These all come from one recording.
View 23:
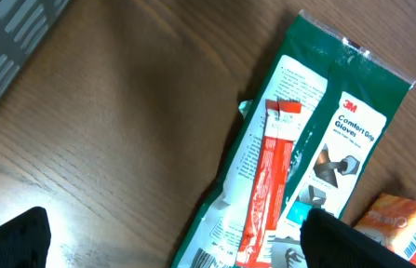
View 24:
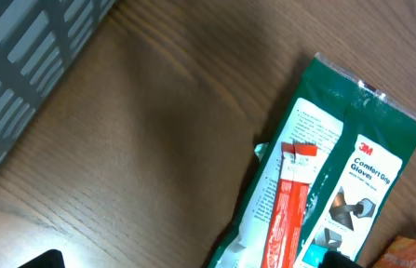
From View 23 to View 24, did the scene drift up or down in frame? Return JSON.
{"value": "down"}
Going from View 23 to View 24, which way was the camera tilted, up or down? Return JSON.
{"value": "up"}
